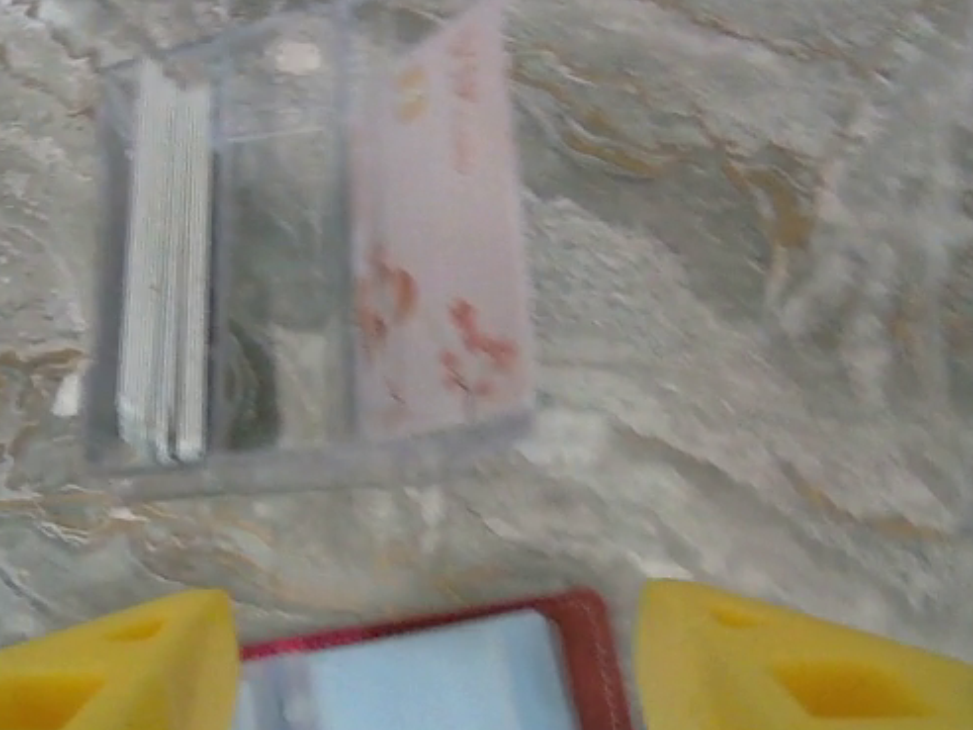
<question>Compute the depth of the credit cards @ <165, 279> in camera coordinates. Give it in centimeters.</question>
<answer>16.6 centimeters</answer>
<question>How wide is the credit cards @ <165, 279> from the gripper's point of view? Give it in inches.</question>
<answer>0.7 inches</answer>
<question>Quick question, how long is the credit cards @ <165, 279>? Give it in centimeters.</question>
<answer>8.7 centimeters</answer>
